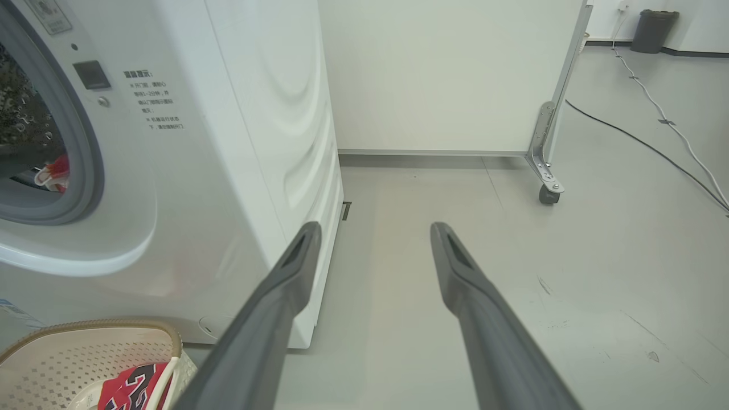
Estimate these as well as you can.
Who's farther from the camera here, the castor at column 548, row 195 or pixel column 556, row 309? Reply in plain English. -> The castor at column 548, row 195 is more distant.
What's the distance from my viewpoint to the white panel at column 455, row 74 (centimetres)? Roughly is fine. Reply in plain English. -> Close to 71 centimeters.
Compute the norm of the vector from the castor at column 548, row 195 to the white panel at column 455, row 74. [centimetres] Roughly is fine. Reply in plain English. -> approx 39 centimeters
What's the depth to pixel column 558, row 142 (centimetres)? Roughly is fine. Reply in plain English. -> Roughly 100 centimeters from the viewpoint.
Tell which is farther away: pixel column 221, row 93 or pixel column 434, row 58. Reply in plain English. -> The more distant is pixel column 434, row 58.
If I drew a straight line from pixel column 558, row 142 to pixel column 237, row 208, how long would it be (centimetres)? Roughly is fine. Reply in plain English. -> Straight line: 115 centimeters.
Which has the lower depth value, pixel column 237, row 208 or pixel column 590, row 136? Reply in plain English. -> The nearer one is pixel column 237, row 208.
